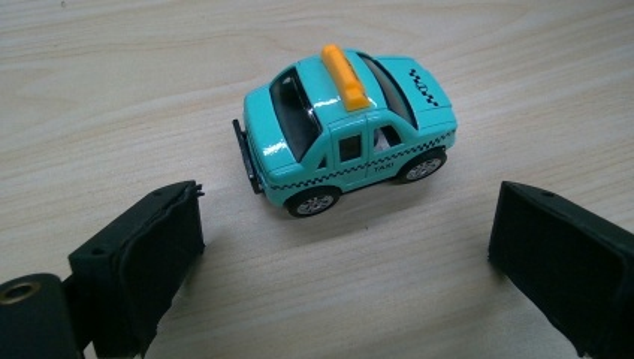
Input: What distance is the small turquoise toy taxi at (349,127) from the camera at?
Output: 0.083 meters
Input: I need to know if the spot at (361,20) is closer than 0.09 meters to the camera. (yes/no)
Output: no
